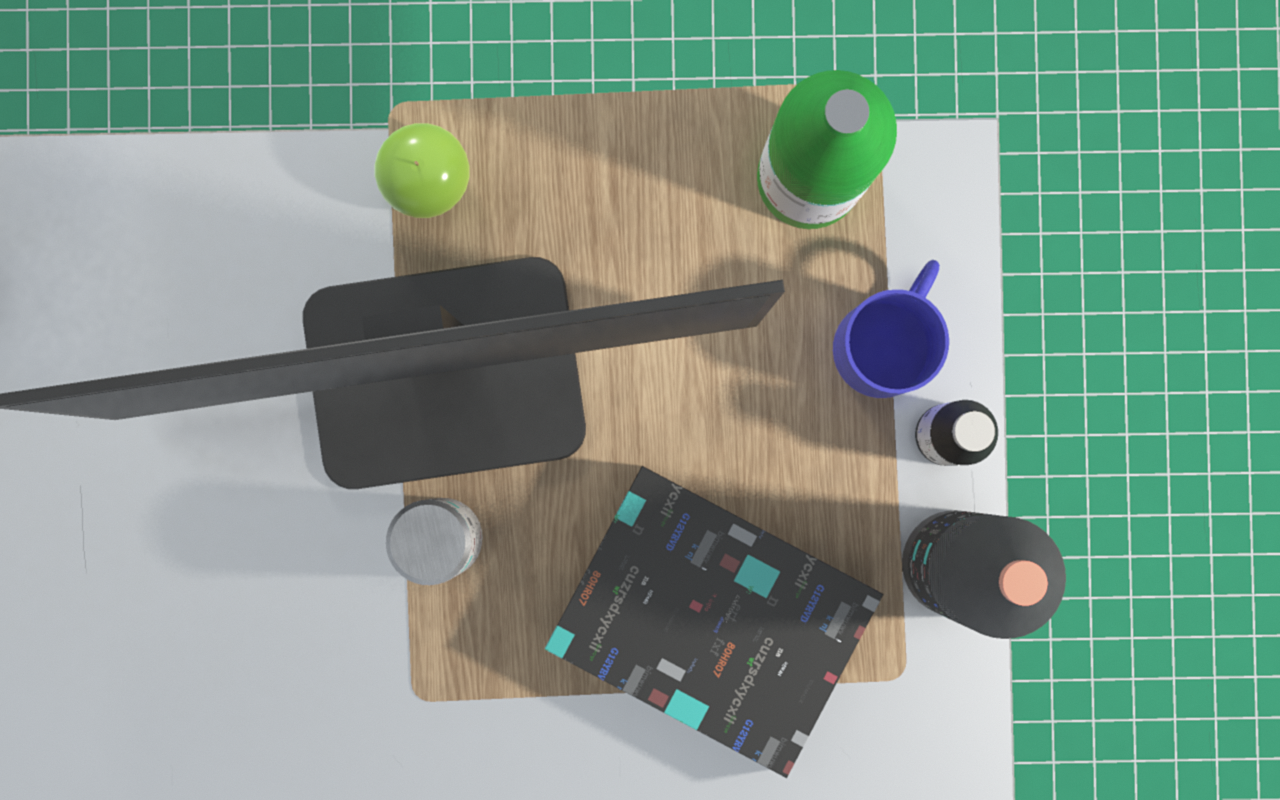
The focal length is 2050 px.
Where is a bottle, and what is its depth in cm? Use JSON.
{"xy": [957, 433], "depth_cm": 156.1}
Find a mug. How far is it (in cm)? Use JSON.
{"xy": [893, 340], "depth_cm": 170.5}
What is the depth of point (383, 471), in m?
1.70
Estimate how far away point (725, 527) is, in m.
1.65
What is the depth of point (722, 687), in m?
1.64
